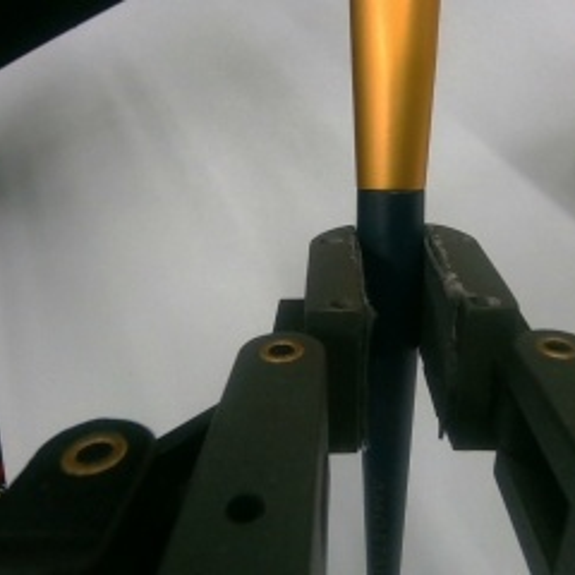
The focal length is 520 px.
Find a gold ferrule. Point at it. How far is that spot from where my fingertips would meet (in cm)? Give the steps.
Where the fingertips would meet: pixel (392, 327), depth ≈ 11.2 cm
Gold ferrule: pixel (403, 149), depth ≈ 8.1 cm
Forward = object depth − fingertip depth = 8.1 − 11.2 = -3.1 cm
Right of the fingertips ≈ -0.1 cm
Down from the fingertips ≈ -3.0 cm
Distance = √(forward² + right² + down²) = √((-3.1)² + (-0.1)² + (-3.0)²) = 4.3 cm
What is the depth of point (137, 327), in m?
0.258
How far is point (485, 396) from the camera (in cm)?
8.0
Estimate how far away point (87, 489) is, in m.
0.054
